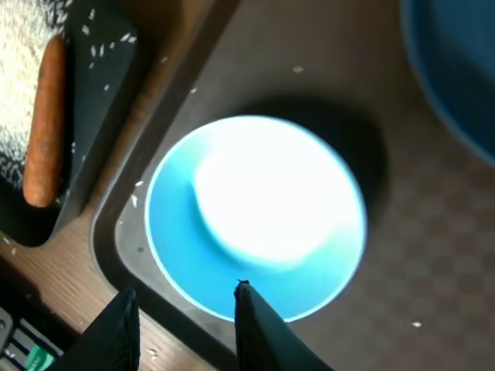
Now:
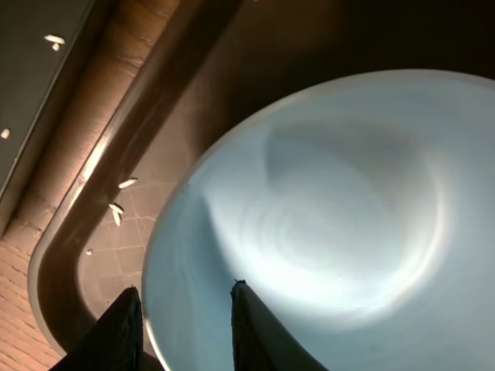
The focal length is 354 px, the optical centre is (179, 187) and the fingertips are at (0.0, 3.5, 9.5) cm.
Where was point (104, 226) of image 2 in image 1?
[128, 207]
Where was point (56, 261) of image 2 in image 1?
[103, 225]
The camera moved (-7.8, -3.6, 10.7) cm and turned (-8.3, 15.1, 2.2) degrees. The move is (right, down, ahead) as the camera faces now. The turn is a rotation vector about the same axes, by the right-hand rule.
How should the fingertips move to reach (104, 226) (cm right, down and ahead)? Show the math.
Same point in image 1: (128, 207)
Lens distortion: small
Without the rotation = (128, 207) rotated by (8.3, -15.1, -2.2) degrees = (26, 159)
Shift in x = 26 - 104 = -78 px
Pixels from centre = 26 - 179 = -153 px
Depth = (focal length · move right - pixels from centre · move ahead) / shift = (354 · (-7.8) - (-153) · 10.7) / (-78) = (-2761.2 - (-1637.1)) / (-78) = -1124.1 / (-78) = 14.4 cm
Right of the camera = (x - centre x) · depth / focal length = (104 - 179) · 14.4 / 354 = -3.1 cm
Down from the camera = (y - centre y) · depth / focal length = (226 - 187) · 14.4 / 354 = 1.6 cm
Offset = (right, down, depth) - fingertips = (-3.1, 1.6, 14.4) - (0.0, 3.5, 9.5) = (-3.1, -1.9, 4.9) cm
Between the fingers? no
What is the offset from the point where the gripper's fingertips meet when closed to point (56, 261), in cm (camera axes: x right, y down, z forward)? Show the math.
Same point in image 1: (103, 225)
Lens distortion: small
Without the rotation = (103, 225) rotated by (8.3, -15.1, -2.2) degrees = (-2, 180)
Shift in y = 180 - 261 = -81 px
Pixels from centre = 180 - 187 = -7 px
Depth = (focal length · move down - pixels from centre · move ahead) / shift = (354 · (-3.6) - (-7) · 10.7) / (-81) = (-1274.4 - (-74.9)) / (-81) = -1199.5 / (-81) = 14.8 cm
Right of the camera = (x - centre x) · depth / focal length = (56 - 179) · 14.8 / 354 = -5.1 cm
Down from the camera = (y - centre y) · depth / focal length = (261 - 187) · 14.8 / 354 = 3.1 cm
Offset = (right, down, depth) - fingertips = (-5.1, 3.1, 14.8) - (0.0, 3.5, 9.5) = (-5.1, -0.4, 5.3) cm
Between the fingers? no
